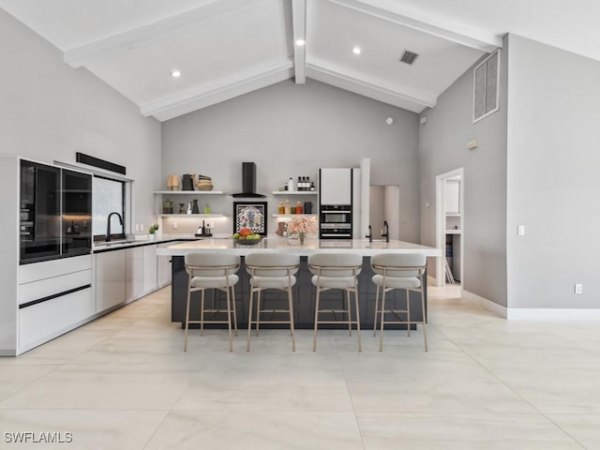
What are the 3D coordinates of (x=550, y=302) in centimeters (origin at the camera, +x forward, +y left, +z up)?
(458, -301, -93)

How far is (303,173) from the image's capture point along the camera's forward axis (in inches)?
304

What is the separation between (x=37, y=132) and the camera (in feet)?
13.2

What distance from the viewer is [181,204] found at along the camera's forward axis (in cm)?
773

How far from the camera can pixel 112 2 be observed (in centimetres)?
396

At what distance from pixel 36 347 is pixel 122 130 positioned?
3678 millimetres

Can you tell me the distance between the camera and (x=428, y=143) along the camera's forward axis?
7199 millimetres

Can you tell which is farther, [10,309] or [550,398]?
[10,309]

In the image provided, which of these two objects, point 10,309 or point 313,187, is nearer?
point 10,309

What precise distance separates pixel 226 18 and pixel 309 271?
353cm

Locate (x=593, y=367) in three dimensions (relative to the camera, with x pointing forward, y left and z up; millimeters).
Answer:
(3078, -2371, -1154)

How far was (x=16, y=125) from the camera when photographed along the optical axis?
3.72 meters

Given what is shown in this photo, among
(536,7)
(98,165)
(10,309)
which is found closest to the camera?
(10,309)

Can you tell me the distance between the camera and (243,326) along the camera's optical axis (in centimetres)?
408

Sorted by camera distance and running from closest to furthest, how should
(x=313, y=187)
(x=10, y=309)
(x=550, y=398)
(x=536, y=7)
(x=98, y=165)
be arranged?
(x=550, y=398), (x=10, y=309), (x=536, y=7), (x=98, y=165), (x=313, y=187)

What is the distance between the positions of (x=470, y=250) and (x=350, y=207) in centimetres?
231

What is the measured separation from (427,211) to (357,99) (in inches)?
104

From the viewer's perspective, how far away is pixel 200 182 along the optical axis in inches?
295

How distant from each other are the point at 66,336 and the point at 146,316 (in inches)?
37.1

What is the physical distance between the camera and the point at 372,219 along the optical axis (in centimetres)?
848

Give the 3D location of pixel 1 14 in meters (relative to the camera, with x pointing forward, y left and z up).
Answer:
(3.51, 2.75, 1.94)

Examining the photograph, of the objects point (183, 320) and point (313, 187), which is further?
point (313, 187)

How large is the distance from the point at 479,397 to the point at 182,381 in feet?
6.71
